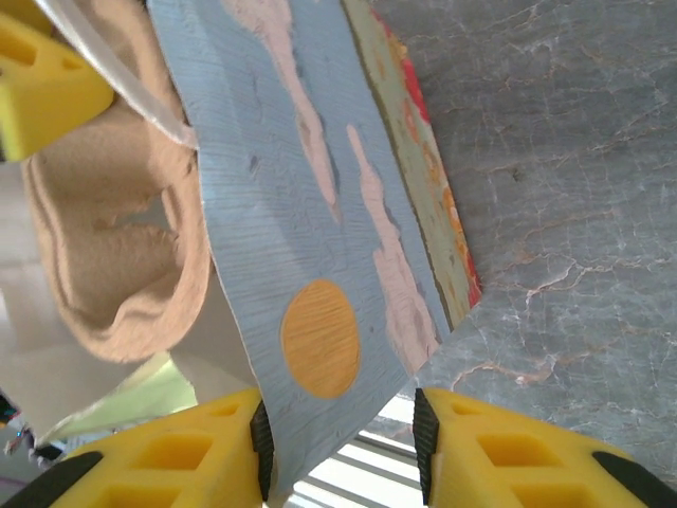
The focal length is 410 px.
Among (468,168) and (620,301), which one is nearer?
(620,301)

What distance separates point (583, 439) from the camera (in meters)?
0.07

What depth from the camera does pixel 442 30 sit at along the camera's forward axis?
349 millimetres

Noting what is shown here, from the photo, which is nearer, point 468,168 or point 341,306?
point 341,306

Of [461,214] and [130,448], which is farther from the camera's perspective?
[461,214]

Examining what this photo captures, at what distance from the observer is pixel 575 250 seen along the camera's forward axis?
0.30 metres

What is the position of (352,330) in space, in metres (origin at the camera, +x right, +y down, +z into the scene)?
(0.003, 0.023, 0.117)

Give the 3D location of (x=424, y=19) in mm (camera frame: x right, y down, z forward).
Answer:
(71, -200, 356)

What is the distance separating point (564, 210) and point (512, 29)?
0.15m

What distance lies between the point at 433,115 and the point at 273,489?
0.33m

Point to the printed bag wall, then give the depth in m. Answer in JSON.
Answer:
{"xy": [307, 212], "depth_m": 0.115}

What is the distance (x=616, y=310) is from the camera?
28.8 centimetres

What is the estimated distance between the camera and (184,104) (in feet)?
0.29

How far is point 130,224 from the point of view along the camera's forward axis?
16.6 centimetres

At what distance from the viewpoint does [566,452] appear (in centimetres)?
6.2

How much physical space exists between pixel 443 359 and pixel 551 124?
0.20 meters

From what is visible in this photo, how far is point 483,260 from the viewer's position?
12.80 inches

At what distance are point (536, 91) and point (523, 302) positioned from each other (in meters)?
0.16
